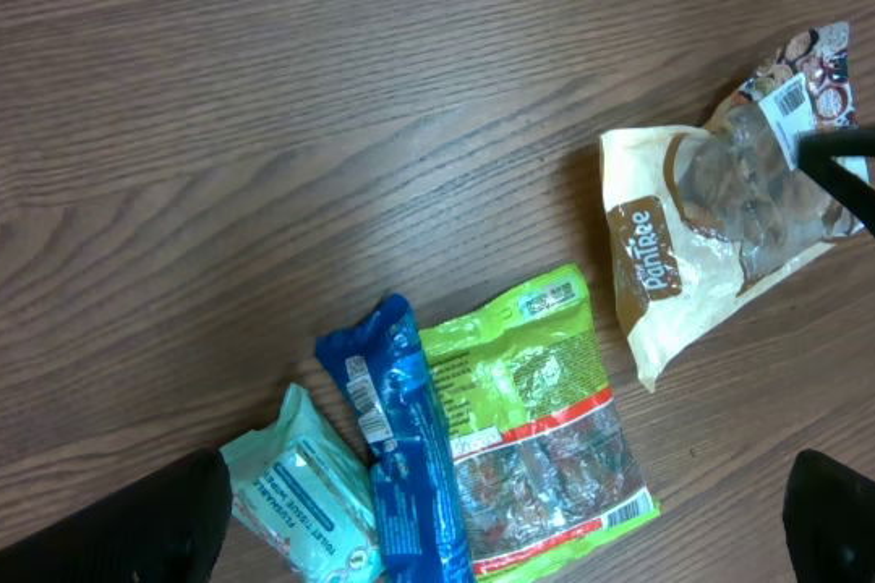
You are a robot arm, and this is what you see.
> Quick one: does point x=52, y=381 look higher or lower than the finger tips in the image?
higher
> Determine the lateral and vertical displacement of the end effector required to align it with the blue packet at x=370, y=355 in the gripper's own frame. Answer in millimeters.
left 69 millimeters, down 82 millimeters
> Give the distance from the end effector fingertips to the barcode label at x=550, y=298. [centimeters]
24.0 centimeters
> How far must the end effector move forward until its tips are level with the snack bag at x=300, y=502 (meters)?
0.132 meters
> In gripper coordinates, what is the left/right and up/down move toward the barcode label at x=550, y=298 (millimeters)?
right 32 millimeters, down 77 millimeters
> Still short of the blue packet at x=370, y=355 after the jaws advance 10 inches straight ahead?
no
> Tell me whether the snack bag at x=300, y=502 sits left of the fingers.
yes
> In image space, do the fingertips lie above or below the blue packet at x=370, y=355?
below
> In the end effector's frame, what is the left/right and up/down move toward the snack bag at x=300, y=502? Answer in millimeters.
left 106 millimeters, down 152 millimeters
